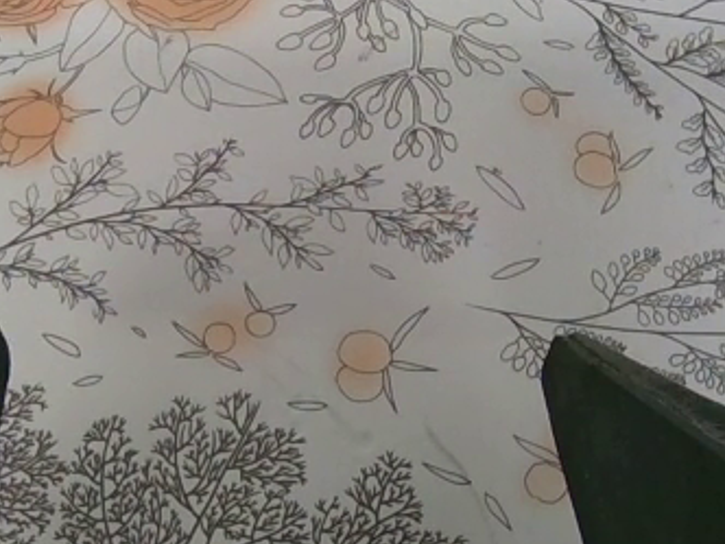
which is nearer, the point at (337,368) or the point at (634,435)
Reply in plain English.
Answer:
Between the point at (337,368) and the point at (634,435), the one more in the foreground is the point at (634,435).
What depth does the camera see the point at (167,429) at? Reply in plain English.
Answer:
From the lens, the point at (167,429) is about 0.173 metres away.
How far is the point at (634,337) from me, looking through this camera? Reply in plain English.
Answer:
The range from the camera to the point at (634,337) is 0.184 metres.
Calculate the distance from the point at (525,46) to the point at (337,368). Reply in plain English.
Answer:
The Euclidean distance from the point at (525,46) to the point at (337,368) measures 0.087 metres.
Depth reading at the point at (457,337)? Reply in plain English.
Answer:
The point at (457,337) has a depth from the camera of 0.182 metres.
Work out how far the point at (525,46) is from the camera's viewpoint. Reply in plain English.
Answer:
The point at (525,46) is at a depth of 0.202 metres.
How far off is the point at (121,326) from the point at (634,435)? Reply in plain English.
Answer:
The 3D distance between the point at (634,435) and the point at (121,326) comes to 0.106 metres.
